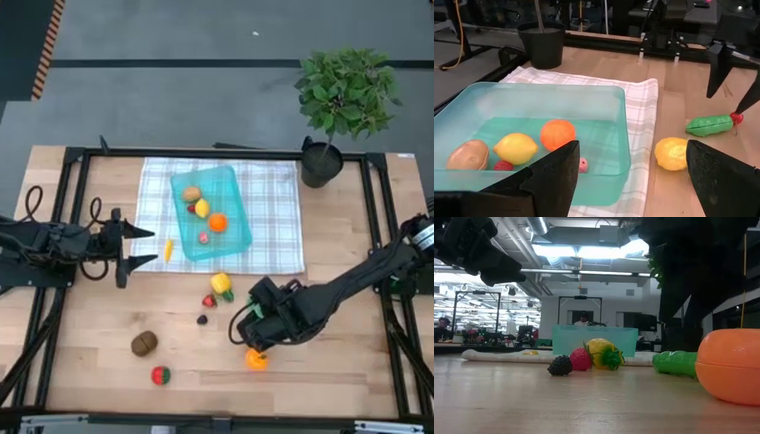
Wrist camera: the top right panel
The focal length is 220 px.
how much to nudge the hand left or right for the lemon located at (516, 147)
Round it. 0.14 metres left.
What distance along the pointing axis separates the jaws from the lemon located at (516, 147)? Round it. 0.15 metres.
